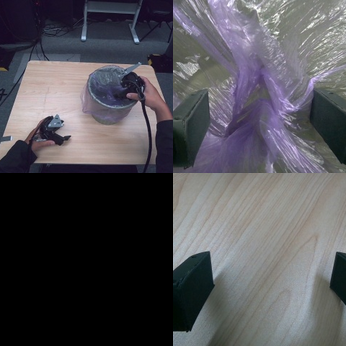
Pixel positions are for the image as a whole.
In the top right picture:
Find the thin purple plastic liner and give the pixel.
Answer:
[256, 89]

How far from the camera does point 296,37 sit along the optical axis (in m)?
0.107

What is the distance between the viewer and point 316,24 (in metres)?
0.113

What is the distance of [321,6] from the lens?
0.412 feet

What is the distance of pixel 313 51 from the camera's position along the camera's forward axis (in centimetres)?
10.8
